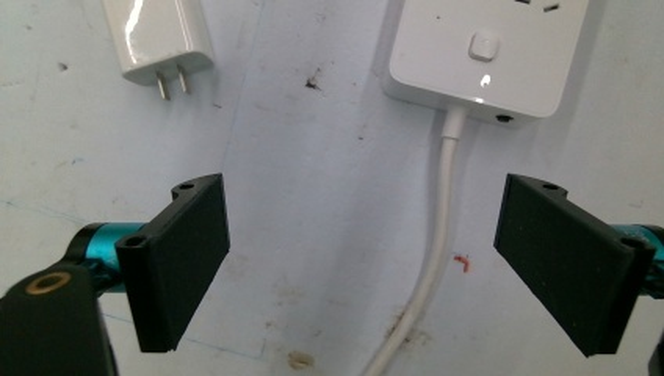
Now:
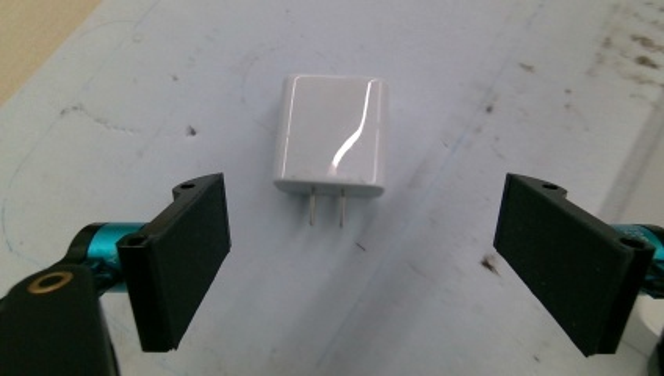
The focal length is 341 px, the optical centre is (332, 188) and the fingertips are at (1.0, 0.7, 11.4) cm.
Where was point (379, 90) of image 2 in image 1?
out of view
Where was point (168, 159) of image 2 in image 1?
[56, 94]
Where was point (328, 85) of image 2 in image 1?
out of view
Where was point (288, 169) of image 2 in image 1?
[127, 63]
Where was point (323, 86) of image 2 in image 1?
out of view
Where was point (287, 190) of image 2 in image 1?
[143, 82]
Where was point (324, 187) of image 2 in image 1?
[162, 68]
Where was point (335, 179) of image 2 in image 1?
[160, 57]
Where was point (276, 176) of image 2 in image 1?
[122, 71]
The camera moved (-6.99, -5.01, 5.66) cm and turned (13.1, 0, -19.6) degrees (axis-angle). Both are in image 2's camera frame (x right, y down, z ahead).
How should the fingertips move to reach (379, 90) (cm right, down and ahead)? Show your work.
In image 1: out of view, so can't triangulate
Depth by eye ~ 14.4 cm
Right of the camera = (x - centre x) * depth / focal length = (379 - 332) * 14.4 / 341 = 2.0 cm
Down from the camera = (y - centre y) * depth / focal length = (90 - 188) * 14.4 / 341 = -4.1 cm
From the fingertips = (right, down, depth) - fingertips = (2.0, -4.1, 14.4) - (1.0, 0.7, 11.4) = (1.0, -4.8, 3.0) cm
Would closing now pinch that exact spot? no
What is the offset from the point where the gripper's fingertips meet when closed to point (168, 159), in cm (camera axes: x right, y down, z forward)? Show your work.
In image 1: (56, 94)
Lens distortion: small
With the camera's turn undone = (56, 94) rotated by (-13.1, 0, 19.6) degrees = (105, 92)
Disparity in y = 92 - 159 = -67 px
Pixels from centre = 92 - 188 = -96 px
Depth = (focal length * move down - pixels from centre * move ahead) / disparity = (341 * (-5.01) - (-96) * 5.66) / (-67) = (-1708.41 - (-543.36)) / (-67) = -1165.05 / (-67) = 17.4 cm
Right of the camera = (x - centre x) * depth / focal length = (168 - 332) * 17.4 / 341 = -8.4 cm
Down from the camera = (y - centre y) * depth / focal length = (159 - 188) * 17.4 / 341 = -1.5 cm
From the fingertips = (right, down, depth) - fingertips = (-8.4, -1.5, 17.4) - (1.0, 0.7, 11.4) = (-9.4, -2.2, 6.0) cm
Would closing now pinch that exact spot? no
